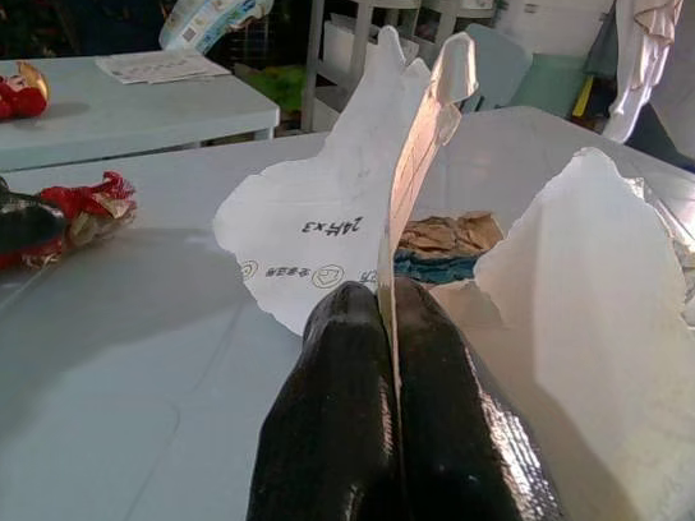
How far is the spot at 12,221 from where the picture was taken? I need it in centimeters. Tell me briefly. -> 23.1 centimetres from the camera.
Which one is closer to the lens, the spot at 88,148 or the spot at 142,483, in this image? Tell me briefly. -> The spot at 142,483 is nearer.
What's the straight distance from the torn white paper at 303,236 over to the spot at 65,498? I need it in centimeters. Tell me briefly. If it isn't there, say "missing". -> Just about 12.6 centimetres.
